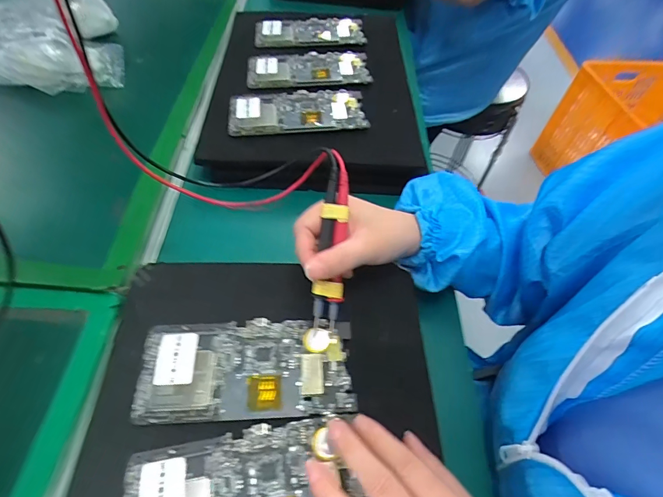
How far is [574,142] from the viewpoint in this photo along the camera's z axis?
53.65 inches

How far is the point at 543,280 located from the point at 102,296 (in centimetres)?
39.0

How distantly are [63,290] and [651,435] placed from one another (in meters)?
0.43

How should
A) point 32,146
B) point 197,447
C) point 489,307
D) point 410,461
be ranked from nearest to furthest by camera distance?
point 410,461
point 197,447
point 489,307
point 32,146

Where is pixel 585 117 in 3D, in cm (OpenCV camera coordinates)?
(83.5, -43.1, 129.3)

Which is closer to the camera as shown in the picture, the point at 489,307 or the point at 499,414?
the point at 499,414

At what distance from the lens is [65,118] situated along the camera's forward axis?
1.599 feet

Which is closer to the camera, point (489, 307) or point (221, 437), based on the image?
point (221, 437)

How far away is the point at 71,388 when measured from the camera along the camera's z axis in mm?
290

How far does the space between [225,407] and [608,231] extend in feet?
1.01

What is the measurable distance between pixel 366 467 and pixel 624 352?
0.16 meters

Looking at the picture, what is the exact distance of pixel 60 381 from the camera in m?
0.29

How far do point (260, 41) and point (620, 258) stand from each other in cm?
52.6

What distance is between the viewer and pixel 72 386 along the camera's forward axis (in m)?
0.29

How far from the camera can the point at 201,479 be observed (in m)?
0.25

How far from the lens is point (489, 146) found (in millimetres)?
1287

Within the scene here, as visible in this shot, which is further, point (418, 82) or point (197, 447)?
point (418, 82)

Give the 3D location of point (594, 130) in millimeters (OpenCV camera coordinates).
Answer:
(894, -401, 1338)

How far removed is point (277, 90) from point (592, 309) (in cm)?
40.7

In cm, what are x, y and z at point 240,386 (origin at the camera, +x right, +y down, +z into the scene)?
(-6.7, 10.2, 28.9)

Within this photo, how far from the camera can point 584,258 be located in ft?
1.01

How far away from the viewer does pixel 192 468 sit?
25.8 cm

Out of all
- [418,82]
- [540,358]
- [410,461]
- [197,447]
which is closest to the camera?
[410,461]
